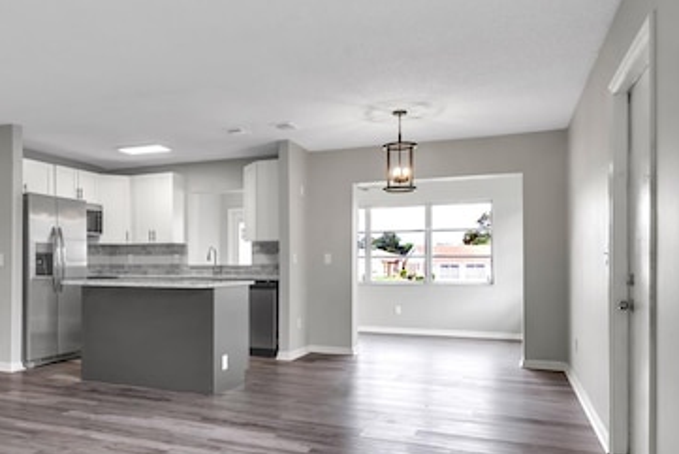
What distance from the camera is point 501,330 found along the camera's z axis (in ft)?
29.2

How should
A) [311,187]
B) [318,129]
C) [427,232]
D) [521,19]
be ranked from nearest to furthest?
1. [521,19]
2. [318,129]
3. [311,187]
4. [427,232]

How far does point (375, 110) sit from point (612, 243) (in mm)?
2561

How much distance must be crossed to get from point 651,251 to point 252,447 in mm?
2221

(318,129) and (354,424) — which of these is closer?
(354,424)

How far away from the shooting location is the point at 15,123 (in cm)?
546

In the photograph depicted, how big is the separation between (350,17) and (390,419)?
8.56 ft

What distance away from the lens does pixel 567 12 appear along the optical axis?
3.57 m

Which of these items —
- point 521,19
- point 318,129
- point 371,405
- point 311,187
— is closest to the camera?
point 521,19

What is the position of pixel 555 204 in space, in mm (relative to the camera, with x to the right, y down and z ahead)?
(2205, -201, 6460)

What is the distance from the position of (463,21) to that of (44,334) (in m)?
4.97

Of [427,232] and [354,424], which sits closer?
[354,424]

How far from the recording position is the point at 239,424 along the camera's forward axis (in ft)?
12.1

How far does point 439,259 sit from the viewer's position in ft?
30.7

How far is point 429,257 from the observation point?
937 centimetres

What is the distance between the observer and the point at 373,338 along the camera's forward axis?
346 inches

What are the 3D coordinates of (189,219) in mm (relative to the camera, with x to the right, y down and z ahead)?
(-2107, -97, 7771)

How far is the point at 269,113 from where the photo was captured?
17.9ft

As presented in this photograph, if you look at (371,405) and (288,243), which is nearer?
(371,405)

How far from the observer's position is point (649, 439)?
2.40 metres

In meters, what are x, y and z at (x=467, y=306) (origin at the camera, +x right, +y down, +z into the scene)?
(1.89, 1.24, 9.06)

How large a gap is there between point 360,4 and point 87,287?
136 inches

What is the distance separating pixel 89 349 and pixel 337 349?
10.2 ft
